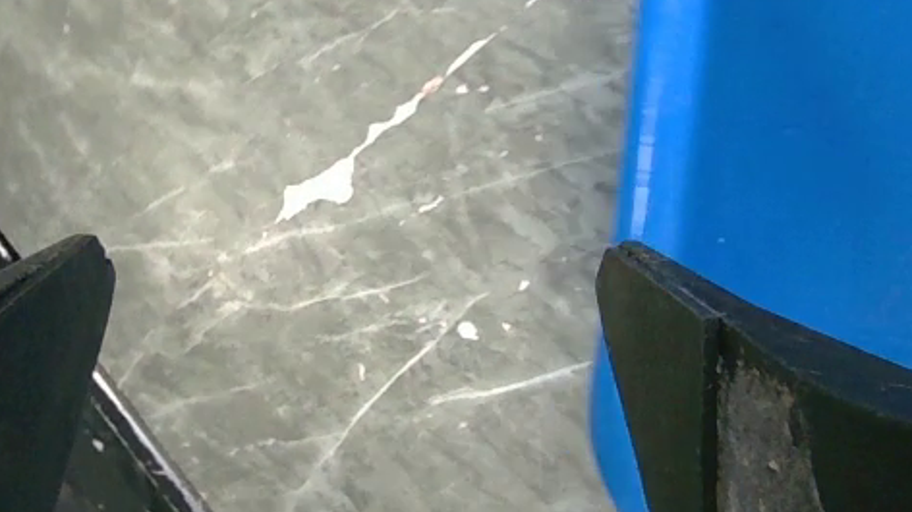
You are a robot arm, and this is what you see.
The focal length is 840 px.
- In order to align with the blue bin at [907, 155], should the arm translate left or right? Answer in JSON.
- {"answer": "right"}
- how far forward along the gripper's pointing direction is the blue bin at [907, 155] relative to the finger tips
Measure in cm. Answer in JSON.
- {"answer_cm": 12}
